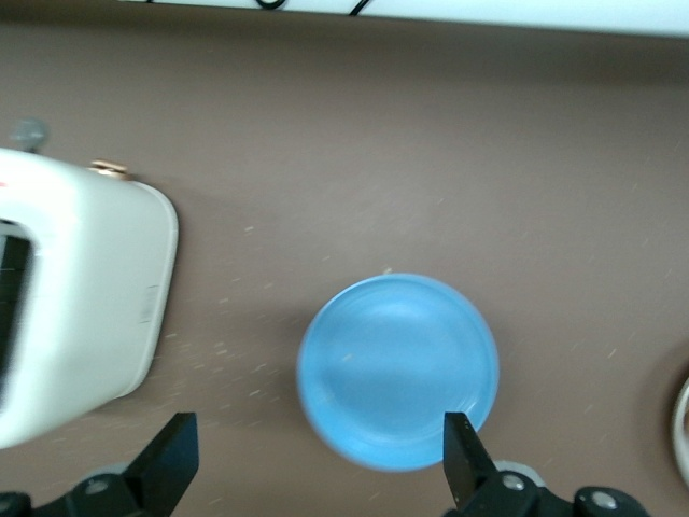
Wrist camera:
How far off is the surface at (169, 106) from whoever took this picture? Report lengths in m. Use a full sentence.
From the viewpoint of this photo, the surface at (169, 106) is 0.46 meters away.

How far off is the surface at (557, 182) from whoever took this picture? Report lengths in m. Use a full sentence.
From the viewpoint of this photo, the surface at (557, 182) is 0.44 meters away.

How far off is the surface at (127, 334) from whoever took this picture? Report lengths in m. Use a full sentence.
From the viewpoint of this photo, the surface at (127, 334) is 0.39 meters away.

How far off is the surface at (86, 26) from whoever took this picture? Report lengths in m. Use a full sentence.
From the viewpoint of this photo, the surface at (86, 26) is 0.46 meters away.

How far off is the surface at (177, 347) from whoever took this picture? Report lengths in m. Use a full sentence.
From the viewpoint of this photo, the surface at (177, 347) is 0.46 meters away.

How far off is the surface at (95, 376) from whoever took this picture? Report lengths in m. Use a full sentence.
From the viewpoint of this photo, the surface at (95, 376) is 0.35 meters away.

